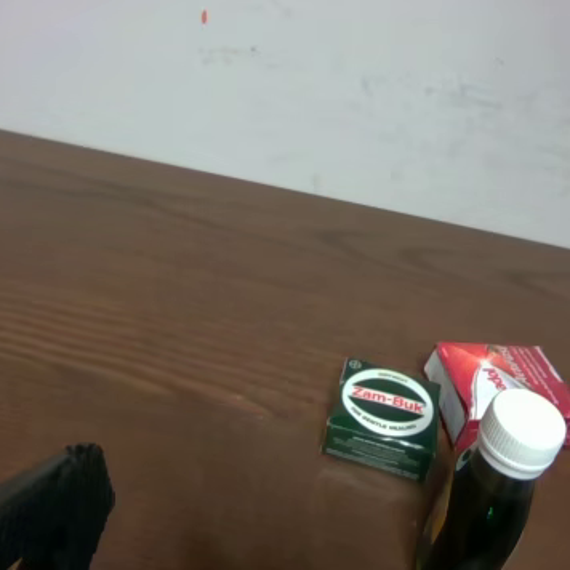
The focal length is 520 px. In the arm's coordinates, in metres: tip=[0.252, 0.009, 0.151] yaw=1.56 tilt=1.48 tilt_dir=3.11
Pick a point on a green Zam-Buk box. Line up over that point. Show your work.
Green Zam-Buk box: pixel (383, 417)
Spot straight below the gripper: below the image
Error right in the image ≈ 0.052 m
Error up in the image ≈ 0.151 m
Image right, in the arm's axes = (cos(yaw), sin(yaw)) = (cos(1.56), sin(1.56)) = (0.011, 1.000)
Image up, in the arm's axes = (-sin(yaw), cos(yaw)) = (-1.000, 0.011)
Move = error right · image right + error up · image up = 0.052 · (0.011, 1.000) + 0.151 · (-1.000, 0.011) = (-0.150, 0.054) m
New position = tip + move = (0.252, 0.009) + (-0.150, 0.054) = (0.102, 0.063) m
Distance to move = √((-0.150)² + 0.054²) = 0.159 m
Lined up to begin with (within 0.02 m)? 0.159 ≥ 0.02, so no
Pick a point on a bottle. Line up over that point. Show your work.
Bottle: pixel (476, 521)
Spot straight below the gripper: below the image
Error right in the image ≈ 0.074 m
Error up in the image ≈ 0.062 m
Image right, in the arm's axes = (cos(yaw), sin(yaw)) = (cos(1.56), sin(1.56)) = (0.011, 1.000)
Image up, in the arm's axes = (-sin(yaw), cos(yaw)) = (-1.000, 0.011)
Move = error right · image right + error up · image up = 0.074 · (0.011, 1.000) + 0.062 · (-1.000, 0.011) = (-0.061, 0.075) m
New position = tip + move = (0.252, 0.009) + (-0.061, 0.075) = (0.191, 0.084) m
Distance to move = √((-0.061)² + 0.075²) = 0.097 m
Lined up to begin with (within 0.02 m)? 0.097 ≥ 0.02, so no
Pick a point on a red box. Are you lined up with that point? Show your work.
Red box: pixel (473, 369)
Spot straight below the gripper: below the image
Error right in the image ≈ 0.112 m
Error up in the image ≈ 0.194 m
Image right, in the arm's axes = (cos(yaw), sin(yaw)) = (cos(1.56), sin(1.56)) = (0.011, 1.000)
Image up, in the arm's axes = (-sin(yaw), cos(yaw)) = (-1.000, 0.011)
Move = error right · image right + error up · image up = 0.112 · (0.011, 1.000) + 0.194 · (-1.000, 0.011) = (-0.193, 0.114) m
New position = tip + move = (0.252, 0.009) + (-0.193, 0.114) = (0.059, 0.123) m
Distance to move = √((-0.193)² + 0.114²) = 0.224 m
Lined up (within 0.02 m)? 0.224 ≥ 0.02, so no
